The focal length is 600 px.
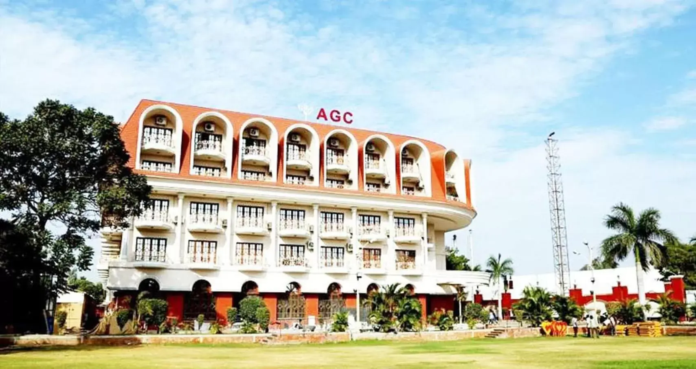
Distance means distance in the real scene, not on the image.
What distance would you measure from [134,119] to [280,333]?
1859 centimetres

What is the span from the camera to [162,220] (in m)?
37.3

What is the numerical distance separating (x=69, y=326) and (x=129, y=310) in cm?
626

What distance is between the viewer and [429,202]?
143ft

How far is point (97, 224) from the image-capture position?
1038 inches

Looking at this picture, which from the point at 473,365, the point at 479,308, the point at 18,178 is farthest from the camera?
the point at 479,308

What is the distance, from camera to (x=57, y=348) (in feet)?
78.9

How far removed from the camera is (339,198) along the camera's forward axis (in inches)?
1625

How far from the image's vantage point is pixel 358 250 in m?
42.2

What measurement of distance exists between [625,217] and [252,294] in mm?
26493

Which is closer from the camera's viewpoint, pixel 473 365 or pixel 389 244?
pixel 473 365

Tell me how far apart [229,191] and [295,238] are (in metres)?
5.73

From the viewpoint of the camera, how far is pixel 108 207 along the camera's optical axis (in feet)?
85.4

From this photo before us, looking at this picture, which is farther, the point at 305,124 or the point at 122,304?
the point at 305,124

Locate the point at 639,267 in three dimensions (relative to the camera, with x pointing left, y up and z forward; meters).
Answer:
(-19.92, -5.70, 41.00)

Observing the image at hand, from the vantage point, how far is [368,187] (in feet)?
145

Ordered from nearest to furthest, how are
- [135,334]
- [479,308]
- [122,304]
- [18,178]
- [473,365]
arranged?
1. [473,365]
2. [18,178]
3. [135,334]
4. [122,304]
5. [479,308]

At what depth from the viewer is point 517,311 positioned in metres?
38.1

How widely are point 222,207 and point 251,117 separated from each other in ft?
23.4

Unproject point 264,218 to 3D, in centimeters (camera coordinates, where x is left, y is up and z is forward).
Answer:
(564, -231, 4028)

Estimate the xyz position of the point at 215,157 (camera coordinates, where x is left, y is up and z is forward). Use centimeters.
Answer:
(876, 179, 3966)

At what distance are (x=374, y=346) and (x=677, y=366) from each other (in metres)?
13.1

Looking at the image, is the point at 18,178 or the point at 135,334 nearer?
the point at 18,178
